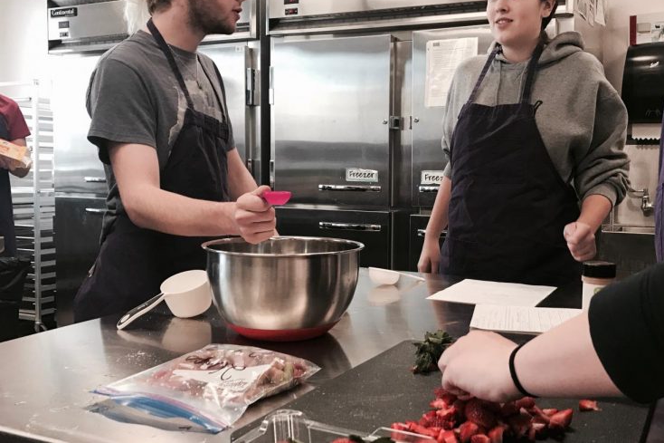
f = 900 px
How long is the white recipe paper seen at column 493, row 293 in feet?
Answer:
Approx. 1 foot.
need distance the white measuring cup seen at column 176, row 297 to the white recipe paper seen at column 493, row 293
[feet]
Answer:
Approx. 2 feet.
